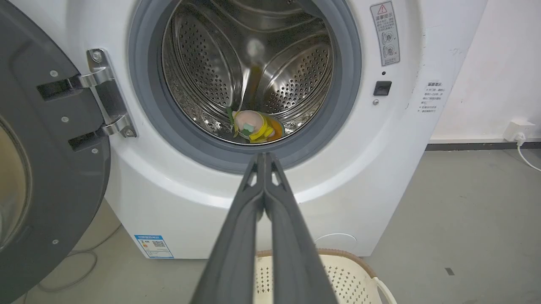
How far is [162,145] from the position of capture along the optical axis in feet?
1.226

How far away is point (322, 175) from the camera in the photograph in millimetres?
409

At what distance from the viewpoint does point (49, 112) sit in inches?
9.71

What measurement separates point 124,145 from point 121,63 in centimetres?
14.4

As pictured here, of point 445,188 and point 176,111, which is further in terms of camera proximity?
point 445,188

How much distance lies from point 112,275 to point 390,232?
82.7cm

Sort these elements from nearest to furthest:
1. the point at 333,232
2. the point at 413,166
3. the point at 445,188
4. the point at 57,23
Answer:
the point at 57,23 → the point at 413,166 → the point at 333,232 → the point at 445,188

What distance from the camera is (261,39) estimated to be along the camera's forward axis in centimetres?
60.3

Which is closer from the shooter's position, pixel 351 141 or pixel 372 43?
pixel 372 43

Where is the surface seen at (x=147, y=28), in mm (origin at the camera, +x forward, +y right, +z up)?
(268, -160, 158)

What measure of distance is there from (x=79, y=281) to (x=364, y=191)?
0.782 m

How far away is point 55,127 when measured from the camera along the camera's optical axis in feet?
0.841

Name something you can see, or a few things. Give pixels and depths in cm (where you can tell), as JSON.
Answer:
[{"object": "steel drum", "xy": [203, 63]}, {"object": "black door", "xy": [46, 169], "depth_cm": 26.4}, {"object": "plush toy", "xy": [254, 126], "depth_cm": 55.0}, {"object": "grey gasket", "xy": [145, 96], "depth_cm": 32.0}]

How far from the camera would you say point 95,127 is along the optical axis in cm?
29.1

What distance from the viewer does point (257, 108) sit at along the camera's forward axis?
707 mm

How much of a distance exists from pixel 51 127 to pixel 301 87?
1.991 feet

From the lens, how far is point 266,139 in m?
0.571

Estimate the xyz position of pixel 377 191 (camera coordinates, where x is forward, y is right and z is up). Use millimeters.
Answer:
(409, 218, -90)
